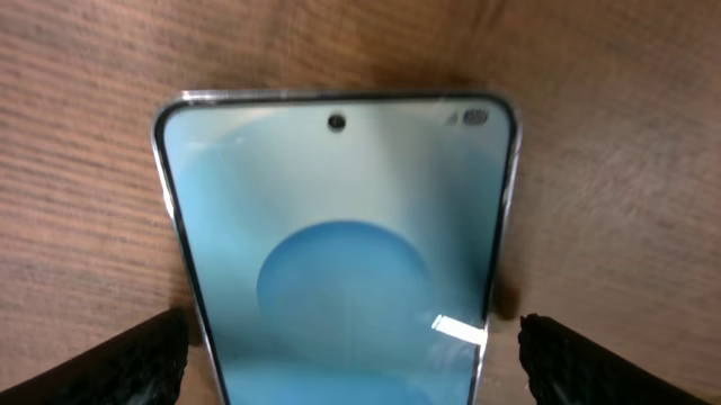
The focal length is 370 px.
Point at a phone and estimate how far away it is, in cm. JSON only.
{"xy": [336, 190], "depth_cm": 8.1}
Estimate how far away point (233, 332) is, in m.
0.093
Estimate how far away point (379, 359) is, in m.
0.098
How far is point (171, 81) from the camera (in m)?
0.072
